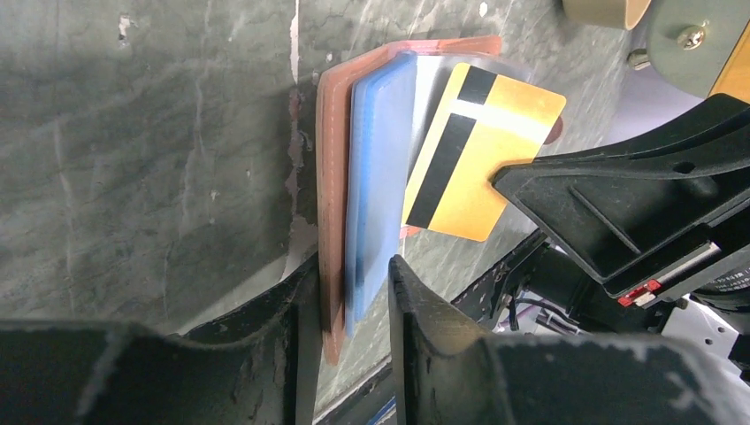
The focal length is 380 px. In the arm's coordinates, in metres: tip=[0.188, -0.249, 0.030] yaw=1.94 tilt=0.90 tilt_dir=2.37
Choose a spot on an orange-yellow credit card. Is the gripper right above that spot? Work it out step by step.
Orange-yellow credit card: pixel (495, 115)
Spot straight below the gripper: (358, 259)
Error right in the picture: about 0.081 m
Error up in the picture: about 0.040 m
Picture right, in the arm's axes = (cos(yaw), sin(yaw)) = (cos(1.94), sin(1.94)) = (-0.361, 0.933)
Picture up, in the arm's axes = (-sin(yaw), cos(yaw)) = (-0.933, -0.361)
Move = error right * picture right + error up * picture up = 0.081 * (-0.361, 0.933) + 0.040 * (-0.933, -0.361) = (-0.067, 0.061) m
Target = tip + move = (0.188, -0.249) + (-0.067, 0.061) = (0.121, -0.188) m
Length of the move = sqrt((-0.067)^2 + 0.061^2) = 0.091 m
Lined up (within 0.02 m)? 0.091 >= 0.02, so no
